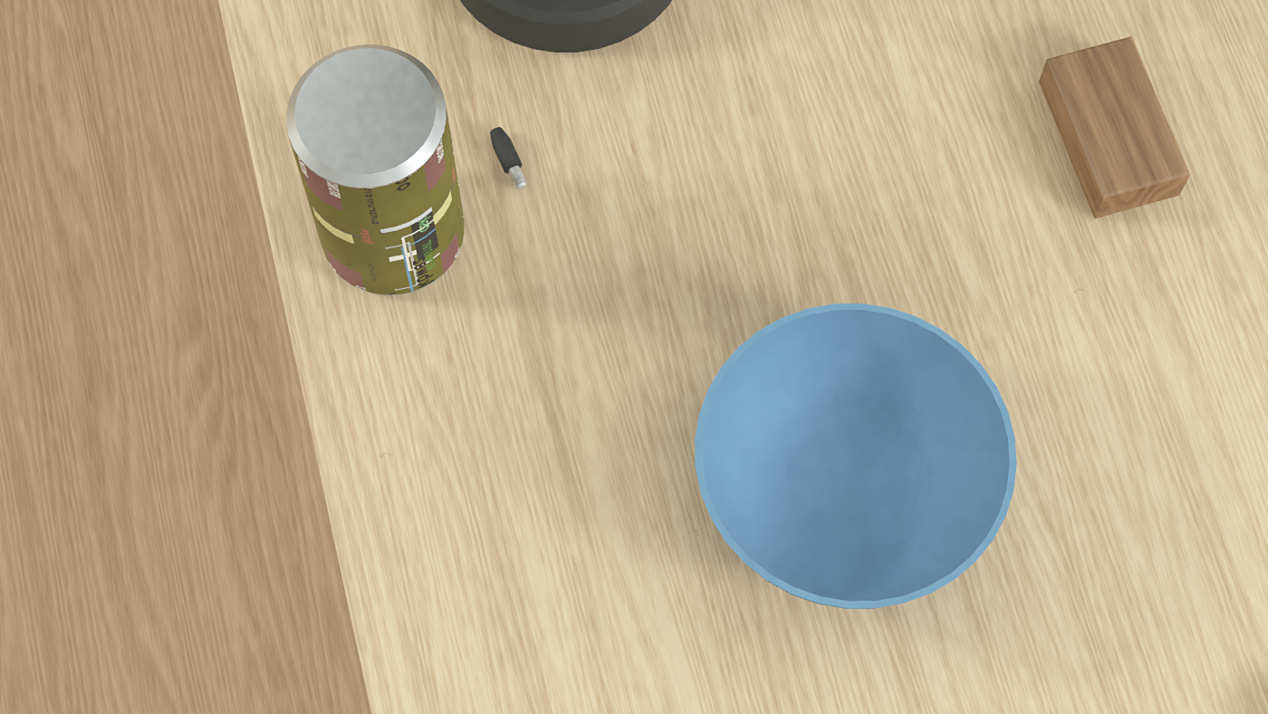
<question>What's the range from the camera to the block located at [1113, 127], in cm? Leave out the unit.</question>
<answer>106.1</answer>
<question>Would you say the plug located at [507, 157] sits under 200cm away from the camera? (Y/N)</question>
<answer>Y.</answer>
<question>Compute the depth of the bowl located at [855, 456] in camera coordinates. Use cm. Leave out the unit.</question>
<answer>102.6</answer>
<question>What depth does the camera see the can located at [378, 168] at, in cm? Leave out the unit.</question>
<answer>94.5</answer>
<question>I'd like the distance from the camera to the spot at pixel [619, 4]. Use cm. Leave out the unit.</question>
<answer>107.4</answer>
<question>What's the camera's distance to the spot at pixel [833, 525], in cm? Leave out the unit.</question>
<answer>101.4</answer>
